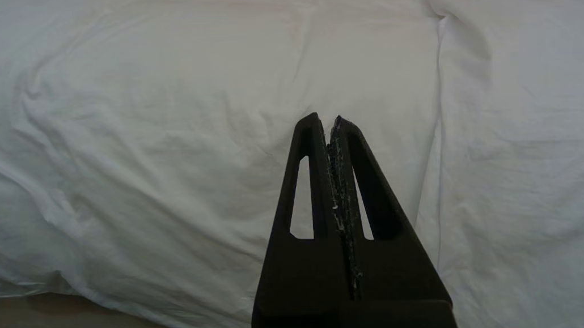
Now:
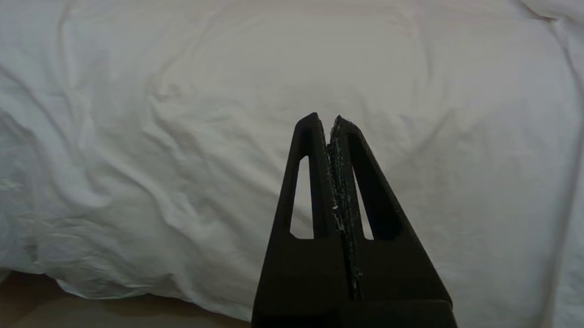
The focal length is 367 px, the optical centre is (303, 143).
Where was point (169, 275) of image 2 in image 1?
[58, 272]
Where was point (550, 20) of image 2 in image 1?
[441, 18]
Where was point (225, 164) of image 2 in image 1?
[92, 161]
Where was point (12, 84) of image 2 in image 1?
out of view
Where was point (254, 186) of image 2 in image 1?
[120, 182]
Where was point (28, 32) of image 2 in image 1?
out of view
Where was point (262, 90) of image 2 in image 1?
[131, 88]
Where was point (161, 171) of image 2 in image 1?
[36, 168]
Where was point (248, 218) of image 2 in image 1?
[117, 214]
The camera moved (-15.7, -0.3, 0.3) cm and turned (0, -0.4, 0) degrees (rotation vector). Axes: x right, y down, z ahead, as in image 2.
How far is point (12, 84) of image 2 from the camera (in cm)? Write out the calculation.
Match in image 1: out of view, so can't triangulate
Estimated depth ~ 45.2 cm
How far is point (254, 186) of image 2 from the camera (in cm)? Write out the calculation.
Match in image 1: (120, 182)
Lens distortion: small
With the camera's turn undone = (120, 182) rotated by (0, 0.4, 0) degrees = (123, 182)
Parallax in x = 123 - 254 = -131 px
Pixels from centre = 123 - 303 = -180 px
Depth = (focal length * move right - pixels from centre * move ahead) / parallax = (367 * (-15.7) - (-180) * 0.3) / (-131) = (-5761.9 - (-54)) / (-131) = -5707.9 / (-131) = 43.6 cm
